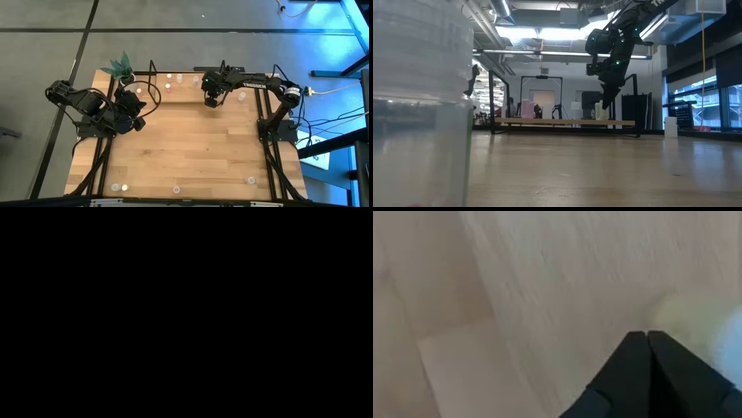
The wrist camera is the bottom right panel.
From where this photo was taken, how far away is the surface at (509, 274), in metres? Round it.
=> about 0.14 metres
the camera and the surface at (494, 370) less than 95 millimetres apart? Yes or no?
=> no
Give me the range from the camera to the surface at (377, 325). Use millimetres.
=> about 182 millimetres
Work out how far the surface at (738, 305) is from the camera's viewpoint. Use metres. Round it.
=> about 0.09 metres
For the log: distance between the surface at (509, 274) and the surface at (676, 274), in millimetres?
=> about 54 millimetres
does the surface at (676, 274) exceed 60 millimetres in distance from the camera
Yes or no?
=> yes
